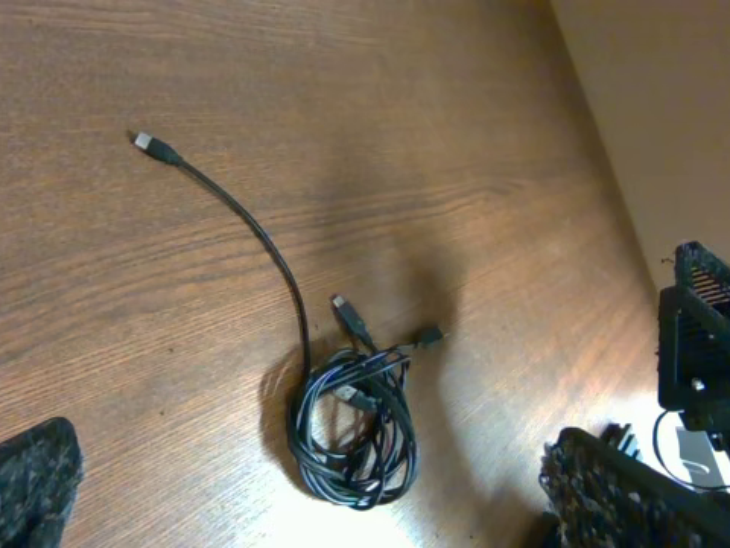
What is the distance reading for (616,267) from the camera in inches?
31.25

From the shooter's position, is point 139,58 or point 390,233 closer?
point 139,58

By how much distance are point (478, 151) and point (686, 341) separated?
0.313 meters

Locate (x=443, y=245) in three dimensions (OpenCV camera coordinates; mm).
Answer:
(74, -27, 478)

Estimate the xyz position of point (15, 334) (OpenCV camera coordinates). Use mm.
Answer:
(-163, 28, 217)

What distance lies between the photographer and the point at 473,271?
0.504 m

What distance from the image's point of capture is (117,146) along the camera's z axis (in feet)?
0.897

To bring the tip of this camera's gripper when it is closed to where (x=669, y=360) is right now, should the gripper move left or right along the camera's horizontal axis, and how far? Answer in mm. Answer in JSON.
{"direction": "right", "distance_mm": 206}

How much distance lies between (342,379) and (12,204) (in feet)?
0.697

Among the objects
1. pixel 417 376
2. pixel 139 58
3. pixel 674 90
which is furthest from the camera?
pixel 674 90

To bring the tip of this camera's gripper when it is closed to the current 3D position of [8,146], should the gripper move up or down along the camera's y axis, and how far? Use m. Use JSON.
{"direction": "up", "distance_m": 0.098}

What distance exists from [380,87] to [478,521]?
394 mm

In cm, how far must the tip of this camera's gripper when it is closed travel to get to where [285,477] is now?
22.8

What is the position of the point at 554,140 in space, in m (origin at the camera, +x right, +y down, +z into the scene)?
(0.274, -0.193, 0.740)

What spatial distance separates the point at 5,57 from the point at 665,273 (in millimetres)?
962

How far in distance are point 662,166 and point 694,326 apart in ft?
2.099

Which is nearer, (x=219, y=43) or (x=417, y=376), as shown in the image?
(x=219, y=43)

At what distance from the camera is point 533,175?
2.164 ft

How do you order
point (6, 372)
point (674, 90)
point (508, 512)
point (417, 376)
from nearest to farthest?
point (6, 372)
point (417, 376)
point (508, 512)
point (674, 90)

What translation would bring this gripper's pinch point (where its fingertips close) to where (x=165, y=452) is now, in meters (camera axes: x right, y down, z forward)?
(-0.097, 0.061, 0.157)

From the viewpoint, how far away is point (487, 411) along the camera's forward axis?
18.30 inches

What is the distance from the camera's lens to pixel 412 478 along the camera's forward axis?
355mm

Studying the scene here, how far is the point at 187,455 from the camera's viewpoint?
26.0cm

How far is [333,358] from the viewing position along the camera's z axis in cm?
33.0

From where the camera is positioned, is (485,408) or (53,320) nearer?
(53,320)

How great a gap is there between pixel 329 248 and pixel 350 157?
90 mm

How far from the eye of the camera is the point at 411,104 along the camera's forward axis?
49.9 centimetres
